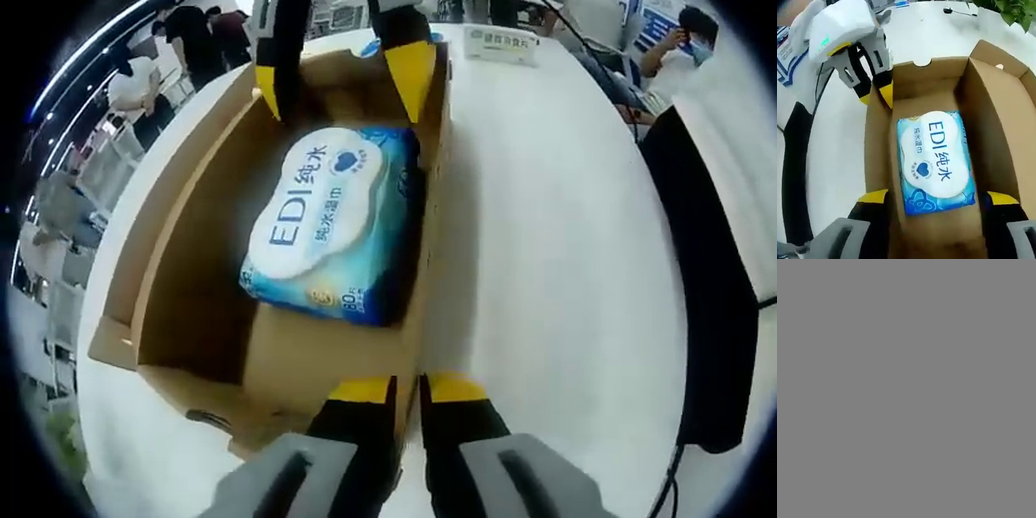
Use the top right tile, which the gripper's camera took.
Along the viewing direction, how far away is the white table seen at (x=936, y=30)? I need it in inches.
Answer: Roughly 15.7 in from the viewpoint.
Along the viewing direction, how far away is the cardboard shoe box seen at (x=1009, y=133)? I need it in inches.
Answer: Roughly 4.2 in from the viewpoint.
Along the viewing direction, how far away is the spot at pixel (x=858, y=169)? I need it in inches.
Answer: Roughly 8.7 in from the viewpoint.
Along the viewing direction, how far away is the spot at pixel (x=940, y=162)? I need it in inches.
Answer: Roughly 5.4 in from the viewpoint.
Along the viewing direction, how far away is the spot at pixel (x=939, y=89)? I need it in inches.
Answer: Roughly 8.9 in from the viewpoint.
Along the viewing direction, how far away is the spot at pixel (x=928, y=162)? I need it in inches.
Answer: Roughly 5.5 in from the viewpoint.
